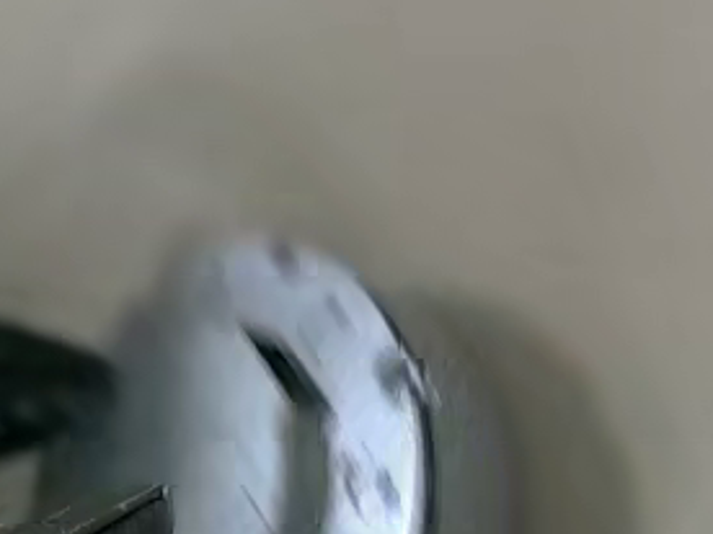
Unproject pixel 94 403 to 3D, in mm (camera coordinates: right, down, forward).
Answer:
(-46, 24, 177)

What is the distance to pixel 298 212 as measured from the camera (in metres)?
0.21

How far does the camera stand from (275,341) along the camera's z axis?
0.542 feet

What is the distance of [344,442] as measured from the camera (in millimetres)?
151

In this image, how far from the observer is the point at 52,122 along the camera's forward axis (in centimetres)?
28.6

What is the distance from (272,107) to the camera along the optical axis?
0.748ft

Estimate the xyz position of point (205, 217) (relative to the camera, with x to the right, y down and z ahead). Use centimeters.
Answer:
(-3.4, -1.0, 23.2)

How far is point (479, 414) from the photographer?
0.16 meters

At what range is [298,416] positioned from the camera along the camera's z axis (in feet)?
0.51

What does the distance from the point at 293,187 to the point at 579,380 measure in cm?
8.2

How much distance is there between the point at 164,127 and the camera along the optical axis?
252mm

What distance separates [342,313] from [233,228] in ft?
0.24

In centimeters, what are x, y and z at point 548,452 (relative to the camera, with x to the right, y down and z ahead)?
(3.1, 3.0, 15.8)

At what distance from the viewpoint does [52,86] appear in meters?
0.29
